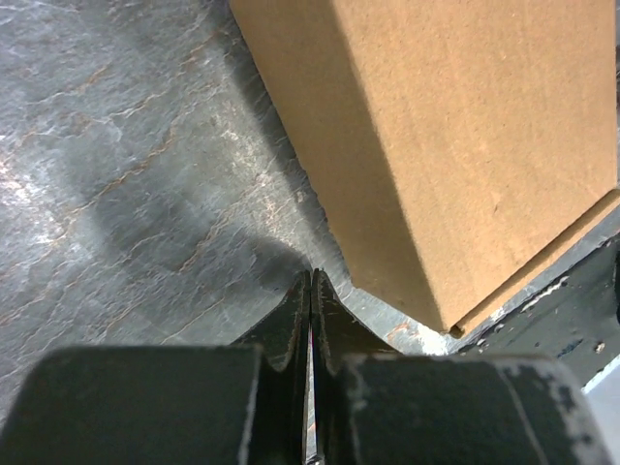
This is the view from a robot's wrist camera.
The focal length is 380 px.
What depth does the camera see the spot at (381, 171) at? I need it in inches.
4 in.

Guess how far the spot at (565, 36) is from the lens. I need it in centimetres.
11 cm.

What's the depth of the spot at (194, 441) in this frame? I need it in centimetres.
3 cm.

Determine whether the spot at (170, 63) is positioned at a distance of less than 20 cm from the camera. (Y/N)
Y.

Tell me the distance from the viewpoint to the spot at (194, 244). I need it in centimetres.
13 cm.

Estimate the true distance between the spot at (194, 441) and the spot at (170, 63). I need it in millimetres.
110 mm.

